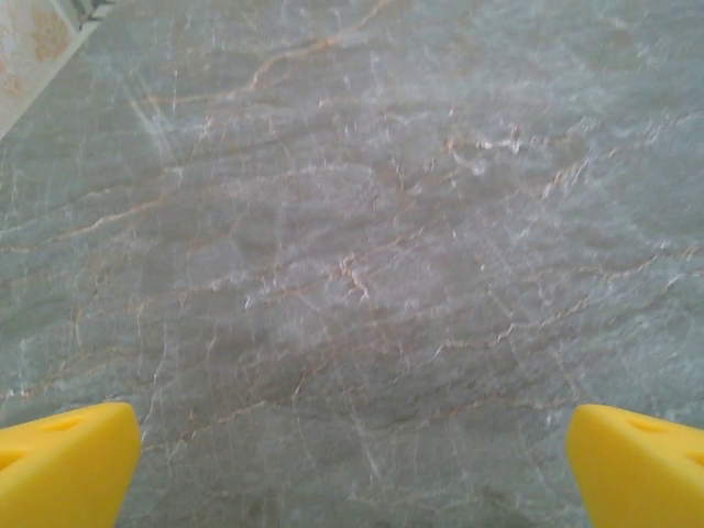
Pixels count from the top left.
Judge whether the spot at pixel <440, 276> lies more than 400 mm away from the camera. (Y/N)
N
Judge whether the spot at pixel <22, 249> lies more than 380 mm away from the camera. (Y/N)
N
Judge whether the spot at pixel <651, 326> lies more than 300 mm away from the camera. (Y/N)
N
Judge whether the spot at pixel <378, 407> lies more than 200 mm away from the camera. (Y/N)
N
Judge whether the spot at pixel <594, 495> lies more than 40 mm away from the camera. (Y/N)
Y
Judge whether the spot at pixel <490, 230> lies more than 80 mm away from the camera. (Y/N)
Y
